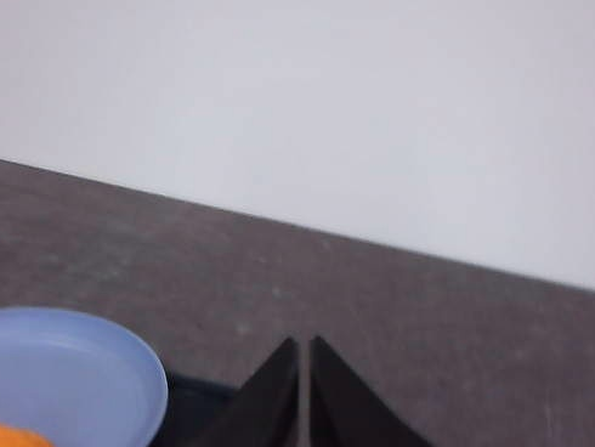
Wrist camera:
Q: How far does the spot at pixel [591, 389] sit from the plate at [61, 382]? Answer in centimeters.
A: Around 47.5 cm
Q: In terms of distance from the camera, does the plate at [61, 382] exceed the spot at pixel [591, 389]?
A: No
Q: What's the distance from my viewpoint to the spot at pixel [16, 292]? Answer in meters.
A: Around 0.511 m
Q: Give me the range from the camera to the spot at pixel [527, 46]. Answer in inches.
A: Around 25.4 in
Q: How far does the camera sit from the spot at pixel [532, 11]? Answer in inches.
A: Around 24.9 in
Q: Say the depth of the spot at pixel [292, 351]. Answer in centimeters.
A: Around 11.3 cm
